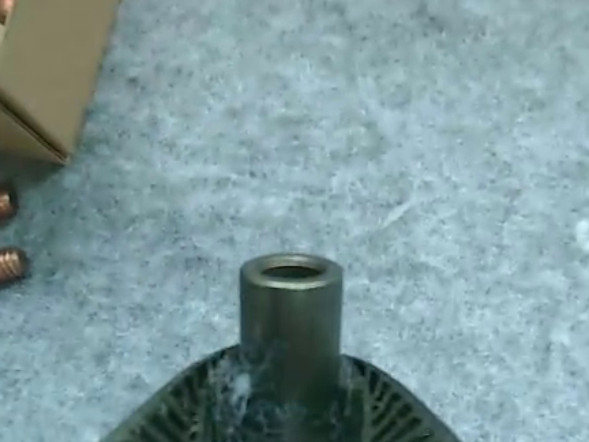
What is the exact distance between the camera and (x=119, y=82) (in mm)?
197

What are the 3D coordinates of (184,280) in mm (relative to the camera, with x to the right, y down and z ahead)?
(-31, 17, 178)

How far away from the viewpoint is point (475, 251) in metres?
0.174

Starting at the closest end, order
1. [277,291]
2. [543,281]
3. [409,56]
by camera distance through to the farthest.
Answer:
1. [277,291]
2. [543,281]
3. [409,56]

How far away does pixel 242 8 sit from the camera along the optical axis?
0.202 m

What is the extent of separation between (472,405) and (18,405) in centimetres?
12.4

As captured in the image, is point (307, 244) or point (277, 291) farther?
point (307, 244)

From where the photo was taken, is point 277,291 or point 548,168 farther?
point 548,168

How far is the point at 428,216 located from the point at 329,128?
4.0cm

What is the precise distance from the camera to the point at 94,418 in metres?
0.169

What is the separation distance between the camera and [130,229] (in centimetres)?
18.3

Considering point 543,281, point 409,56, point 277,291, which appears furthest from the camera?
point 409,56

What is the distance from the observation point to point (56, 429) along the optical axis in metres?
0.169

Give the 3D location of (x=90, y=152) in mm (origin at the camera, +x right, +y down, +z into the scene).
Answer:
(-62, -21, 191)

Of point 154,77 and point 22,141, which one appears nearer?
point 22,141

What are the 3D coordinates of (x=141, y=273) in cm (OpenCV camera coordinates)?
(-4.4, 1.5, 17.9)

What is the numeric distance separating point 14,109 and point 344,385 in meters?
0.109

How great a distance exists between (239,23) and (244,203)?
0.198 feet

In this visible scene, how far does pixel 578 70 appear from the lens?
0.188 m

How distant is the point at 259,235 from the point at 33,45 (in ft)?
0.248

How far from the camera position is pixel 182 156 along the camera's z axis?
0.189 meters

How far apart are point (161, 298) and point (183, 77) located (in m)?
0.070

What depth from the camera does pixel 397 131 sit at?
0.186 metres
